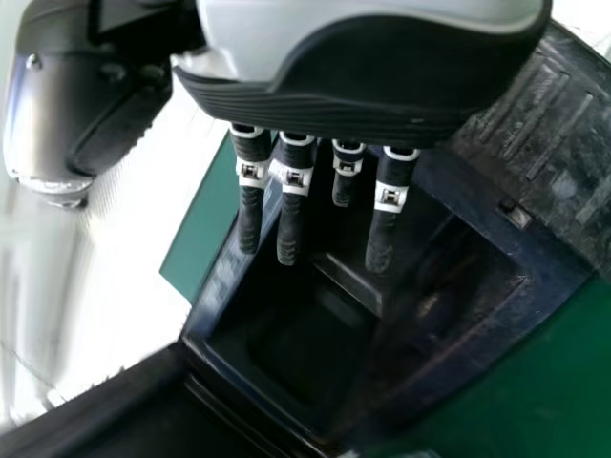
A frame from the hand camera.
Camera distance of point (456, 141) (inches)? 8 in.
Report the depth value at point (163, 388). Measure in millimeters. 333 mm.
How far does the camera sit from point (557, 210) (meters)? 0.18 m.
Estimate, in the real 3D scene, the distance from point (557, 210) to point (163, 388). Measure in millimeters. 405 mm.
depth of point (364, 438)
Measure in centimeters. 34 cm.
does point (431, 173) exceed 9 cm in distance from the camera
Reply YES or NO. YES.
